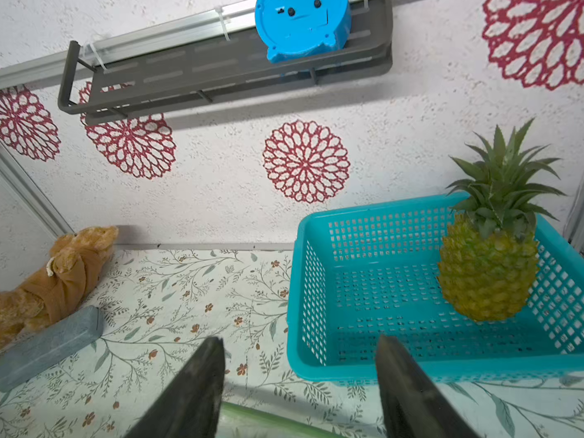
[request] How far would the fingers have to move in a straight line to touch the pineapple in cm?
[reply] Distance from the claw tips to the pineapple is estimated at 32.7 cm.
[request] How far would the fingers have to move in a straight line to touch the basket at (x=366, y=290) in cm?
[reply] Distance from the claw tips to the basket is estimated at 41.9 cm.
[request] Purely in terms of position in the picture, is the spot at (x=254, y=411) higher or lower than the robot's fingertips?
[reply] The spot at (x=254, y=411) is lower in the picture.
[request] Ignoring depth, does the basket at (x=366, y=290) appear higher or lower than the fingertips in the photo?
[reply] In the photo, the basket at (x=366, y=290) appears higher than the fingertips.
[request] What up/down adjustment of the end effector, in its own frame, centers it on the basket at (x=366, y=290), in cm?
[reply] The up/down move of the end effector in its own frame that lines it up with the basket at (x=366, y=290) is 26.5 cm down.
